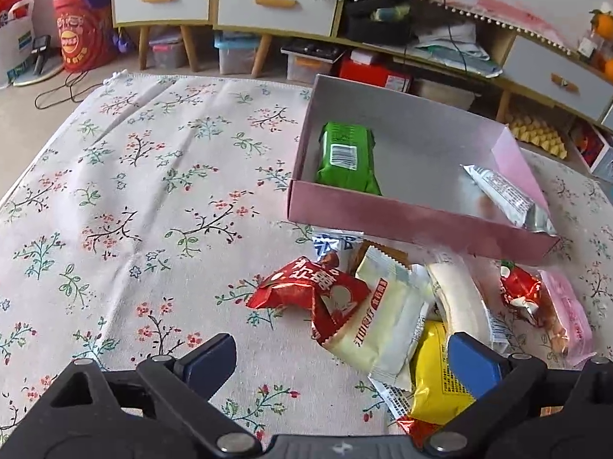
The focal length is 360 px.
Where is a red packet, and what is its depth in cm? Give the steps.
Position in the image: (315, 284)
Edges: (269, 276), (350, 316)
Size in the image = √((350 − 269)² + (316 − 276)²) = 90 px
True size ≈ 5.7 cm
Depth = focal length × true size / size in the image = 360 × 5.7 / 90 = 22.8 cm
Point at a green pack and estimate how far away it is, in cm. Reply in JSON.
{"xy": [347, 159], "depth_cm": 28.2}
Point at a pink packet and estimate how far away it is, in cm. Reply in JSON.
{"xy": [568, 311], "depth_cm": 26.3}
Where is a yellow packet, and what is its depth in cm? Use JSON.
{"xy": [436, 374], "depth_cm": 20.0}
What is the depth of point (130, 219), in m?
0.263
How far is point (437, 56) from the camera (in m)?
0.937
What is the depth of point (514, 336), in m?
0.266
